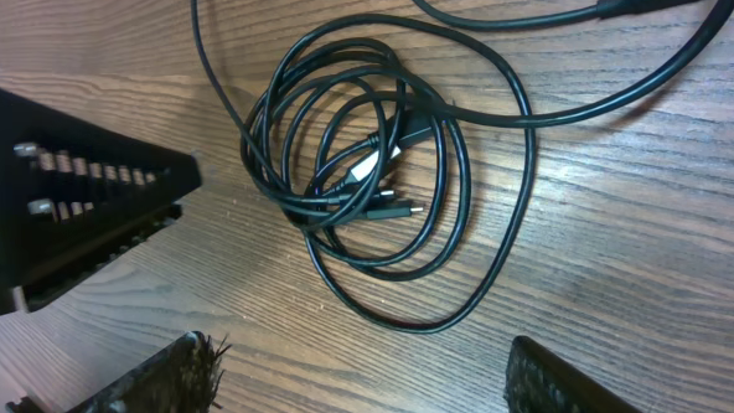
Please report the distance between the lens and pixel (x=370, y=176). (in centimeters)
Answer: 21
Distance of pixel (x=371, y=320) from the lens? (in centimeters)
Answer: 23
Has the coil at pixel (x=260, y=160) got more than 55 cm of space between it and the camera? (Y/N)
Answer: N
Please report the distance between the lens and pixel (x=113, y=142). (in centimeters)
Answer: 16
Which sits closer to the camera, pixel (x=388, y=40) or pixel (x=285, y=411), in this frame?
Answer: pixel (x=388, y=40)
